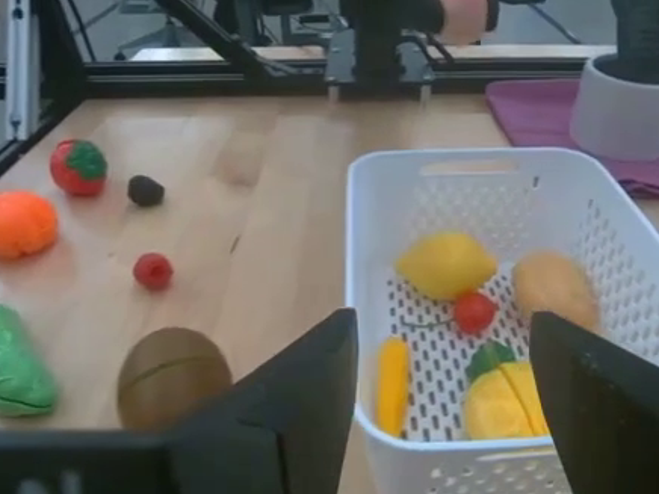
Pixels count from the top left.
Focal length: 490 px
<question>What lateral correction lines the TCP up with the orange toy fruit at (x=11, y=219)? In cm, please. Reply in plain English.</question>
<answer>The lateral move that lines the hand up with the orange toy fruit at (x=11, y=219) is 27.9 cm left.</answer>
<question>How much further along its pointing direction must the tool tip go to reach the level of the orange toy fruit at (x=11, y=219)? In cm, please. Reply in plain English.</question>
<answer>The approach-axis offset between the TCP and the orange toy fruit at (x=11, y=219) is 23.0 cm.</answer>
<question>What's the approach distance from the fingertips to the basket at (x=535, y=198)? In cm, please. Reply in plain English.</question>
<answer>To be level with the basket at (x=535, y=198), the gripper must still advance 21.7 cm.</answer>
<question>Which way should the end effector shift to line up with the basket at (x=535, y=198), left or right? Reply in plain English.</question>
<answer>To reach the basket at (x=535, y=198), the hand has to go right.</answer>
